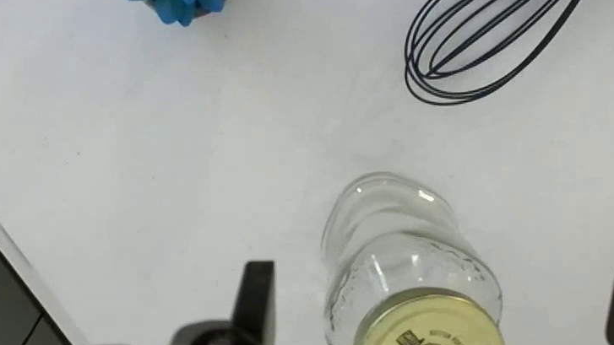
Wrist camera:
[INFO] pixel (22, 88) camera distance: 411 mm.
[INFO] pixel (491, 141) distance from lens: 411 mm.
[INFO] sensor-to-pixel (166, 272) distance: 441 mm.
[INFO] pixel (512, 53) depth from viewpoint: 396 mm.
